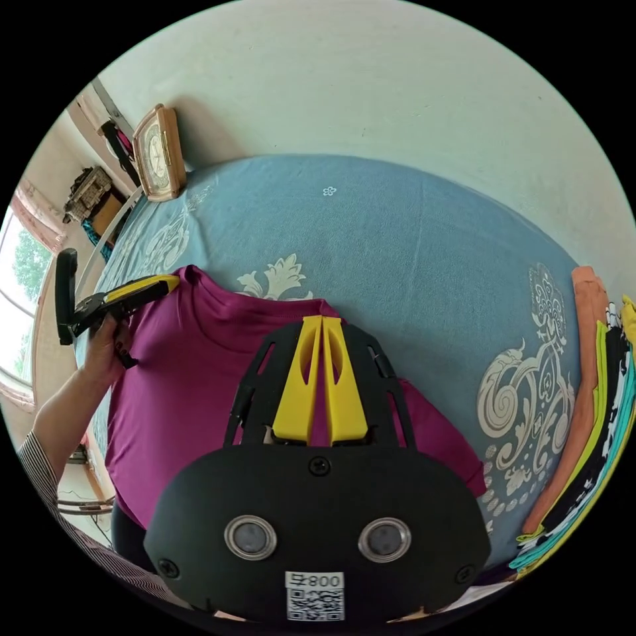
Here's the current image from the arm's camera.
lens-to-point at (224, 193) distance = 294 millimetres
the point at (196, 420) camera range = 176 millimetres
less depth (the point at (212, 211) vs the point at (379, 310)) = the point at (379, 310)
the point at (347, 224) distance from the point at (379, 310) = 115 millimetres
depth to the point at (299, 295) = 193 millimetres
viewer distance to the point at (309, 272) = 198 millimetres
